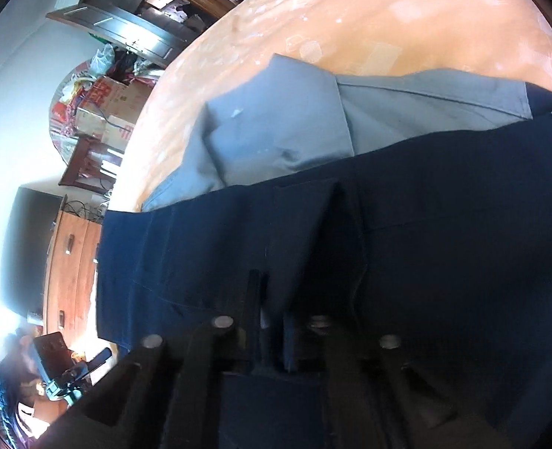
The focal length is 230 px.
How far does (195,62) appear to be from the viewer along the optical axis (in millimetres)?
503

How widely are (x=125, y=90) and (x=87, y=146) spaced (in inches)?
19.74

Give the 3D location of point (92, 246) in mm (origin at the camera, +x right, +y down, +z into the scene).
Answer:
(-1031, 124, 969)

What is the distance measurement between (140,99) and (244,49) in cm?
153.3

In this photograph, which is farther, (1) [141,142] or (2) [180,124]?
(1) [141,142]

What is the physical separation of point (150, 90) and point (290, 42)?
174.6cm

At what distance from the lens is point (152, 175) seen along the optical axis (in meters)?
0.356

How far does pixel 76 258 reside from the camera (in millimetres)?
885

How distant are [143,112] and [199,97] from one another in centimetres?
63.9

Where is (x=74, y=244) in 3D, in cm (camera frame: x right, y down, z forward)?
(-111.6, 11.4, 89.2)

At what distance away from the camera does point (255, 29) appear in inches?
11.17

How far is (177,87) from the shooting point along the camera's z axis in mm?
503

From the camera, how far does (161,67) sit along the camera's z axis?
147.0 centimetres

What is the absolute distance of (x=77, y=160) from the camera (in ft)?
3.725

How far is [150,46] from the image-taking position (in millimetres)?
1443

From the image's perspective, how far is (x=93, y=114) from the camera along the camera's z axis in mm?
1041

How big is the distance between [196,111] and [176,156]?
7.8 centimetres

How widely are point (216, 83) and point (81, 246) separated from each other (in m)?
1.224

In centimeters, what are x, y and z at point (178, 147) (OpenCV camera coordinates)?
(-14.2, -11.2, 29.8)
